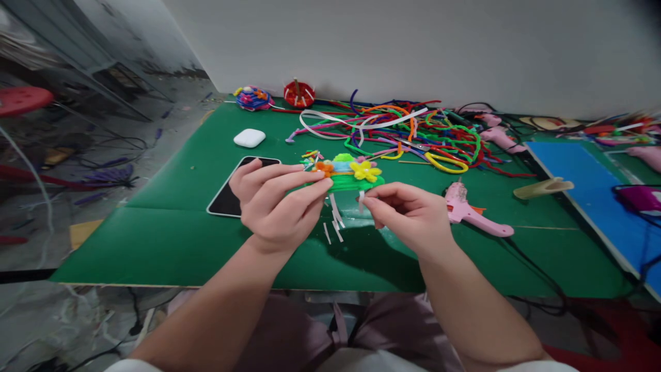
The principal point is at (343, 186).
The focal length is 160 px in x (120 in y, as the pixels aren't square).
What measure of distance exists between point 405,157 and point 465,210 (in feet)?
0.596

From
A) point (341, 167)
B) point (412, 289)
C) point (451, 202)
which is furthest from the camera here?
point (451, 202)

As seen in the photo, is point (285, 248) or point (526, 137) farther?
point (526, 137)

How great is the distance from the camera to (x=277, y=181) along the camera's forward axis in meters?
0.116

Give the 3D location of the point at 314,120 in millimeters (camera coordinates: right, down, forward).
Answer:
(-77, -238, 437)

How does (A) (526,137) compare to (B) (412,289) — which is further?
(A) (526,137)

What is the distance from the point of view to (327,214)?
27.5 cm

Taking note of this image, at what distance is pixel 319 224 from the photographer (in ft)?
0.860

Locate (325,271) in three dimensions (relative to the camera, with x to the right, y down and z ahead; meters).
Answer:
(-0.025, 0.156, 0.224)

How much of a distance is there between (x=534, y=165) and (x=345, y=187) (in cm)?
52.5

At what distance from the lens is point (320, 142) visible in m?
0.373

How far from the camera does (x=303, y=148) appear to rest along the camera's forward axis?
35.8 centimetres

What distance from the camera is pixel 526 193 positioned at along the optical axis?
0.315 meters

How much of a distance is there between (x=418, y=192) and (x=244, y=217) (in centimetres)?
14.3

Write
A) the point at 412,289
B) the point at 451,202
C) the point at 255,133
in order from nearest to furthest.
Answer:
the point at 412,289, the point at 451,202, the point at 255,133

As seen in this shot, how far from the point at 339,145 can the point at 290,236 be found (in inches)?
11.88

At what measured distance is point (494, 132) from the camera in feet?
1.375

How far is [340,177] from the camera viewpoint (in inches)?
5.61

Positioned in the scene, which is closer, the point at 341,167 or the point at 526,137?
the point at 341,167

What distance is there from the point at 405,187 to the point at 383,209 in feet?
0.106

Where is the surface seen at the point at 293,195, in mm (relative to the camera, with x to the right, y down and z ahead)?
(-34, 8, 112)

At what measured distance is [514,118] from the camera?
0.491 metres

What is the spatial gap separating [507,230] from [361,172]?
298 millimetres
